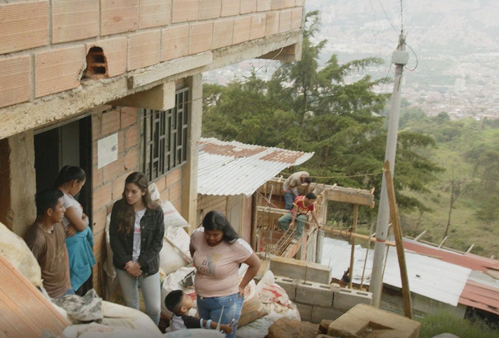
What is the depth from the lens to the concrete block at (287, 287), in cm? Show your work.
Edge pixels: (274, 276), (295, 300)
True span parallel to the image plane ≈ 37.8 cm
Span in pixels = √((295 − 274)² + (300 − 276)²) = 32 px
Focal length ≈ 570 px
Distance from the camera = focal length × true span ÷ span in pixels = 570 × 37.8 ÷ 32 = 673.3 cm
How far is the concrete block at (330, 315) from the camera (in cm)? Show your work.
Edge pixels: (312, 308), (345, 312)
True span parallel to the image plane ≈ 39.8 cm
Span in pixels = √((345 − 312)² + (312 − 308)²) = 33 px
Distance from the camera = focal length × true span ÷ span in pixels = 570 × 39.8 ÷ 33 = 687.5 cm
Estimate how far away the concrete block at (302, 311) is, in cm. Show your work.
Edge pixels: (303, 303), (303, 320)
True span parallel to the image plane ≈ 20.1 cm
Span in pixels = 320 − 303 = 17 px
Distance from the camera = focal length × true span ÷ span in pixels = 570 × 20.1 ÷ 17 = 673.9 cm
